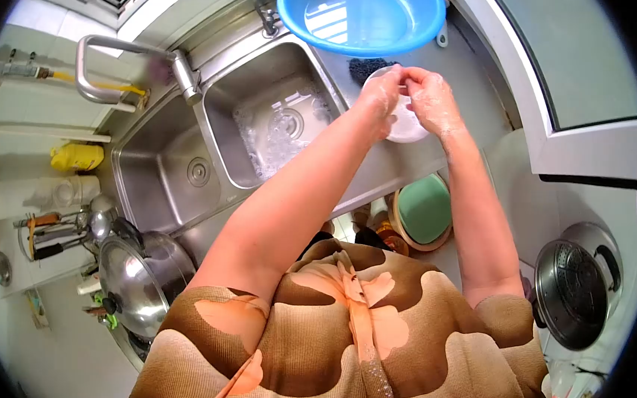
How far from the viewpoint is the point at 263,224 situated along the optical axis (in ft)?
0.661

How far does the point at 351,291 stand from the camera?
233 mm

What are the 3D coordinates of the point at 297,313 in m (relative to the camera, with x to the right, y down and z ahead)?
(-0.017, 0.099, 0.181)

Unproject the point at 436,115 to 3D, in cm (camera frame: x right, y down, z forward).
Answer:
(14.5, -10.1, 24.0)

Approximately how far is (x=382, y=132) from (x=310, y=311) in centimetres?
22.2

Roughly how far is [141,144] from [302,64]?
862 millimetres

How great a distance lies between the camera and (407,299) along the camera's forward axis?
20.7cm

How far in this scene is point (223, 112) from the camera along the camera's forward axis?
1.906 ft

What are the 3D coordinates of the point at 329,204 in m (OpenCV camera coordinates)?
(0.012, 0.006, 0.239)

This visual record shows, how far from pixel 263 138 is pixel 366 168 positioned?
1.054 feet

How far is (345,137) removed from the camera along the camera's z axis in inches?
9.20

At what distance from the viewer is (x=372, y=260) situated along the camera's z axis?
0.301 m

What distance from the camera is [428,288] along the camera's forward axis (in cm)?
21.7

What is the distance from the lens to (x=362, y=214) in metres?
1.225

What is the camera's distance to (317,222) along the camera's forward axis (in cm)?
23.6
